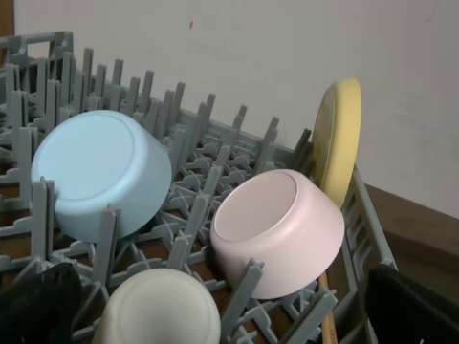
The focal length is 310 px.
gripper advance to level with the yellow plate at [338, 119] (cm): 22.9
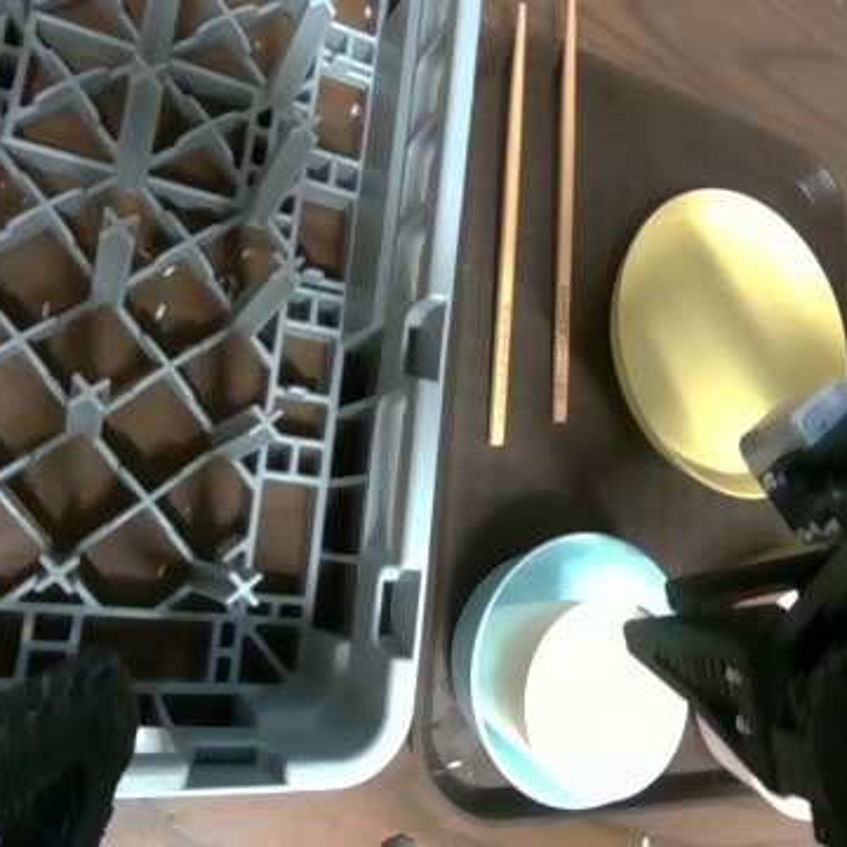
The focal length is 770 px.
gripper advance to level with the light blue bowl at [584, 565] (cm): 21.4
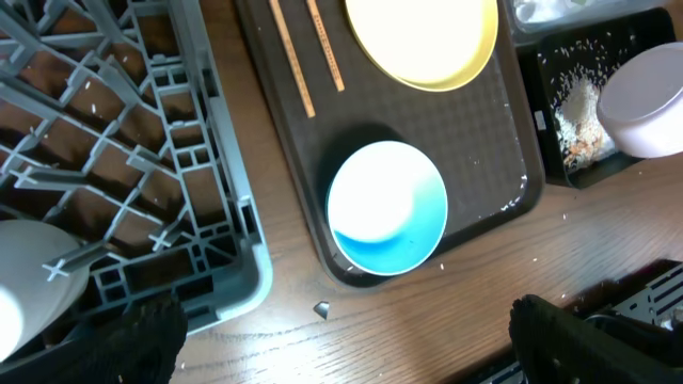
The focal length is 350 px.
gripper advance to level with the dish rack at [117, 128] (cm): 19.4
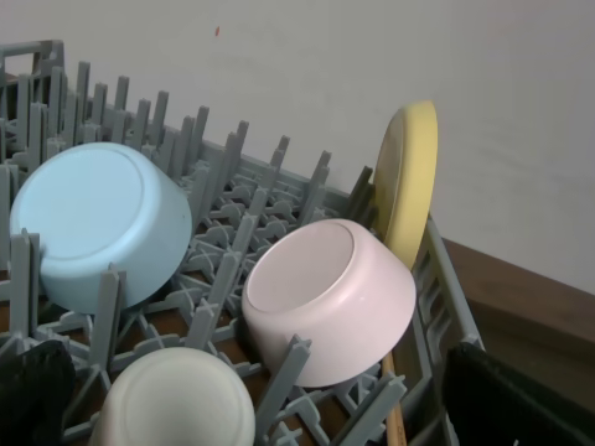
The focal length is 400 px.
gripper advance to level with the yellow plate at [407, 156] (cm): 22.9
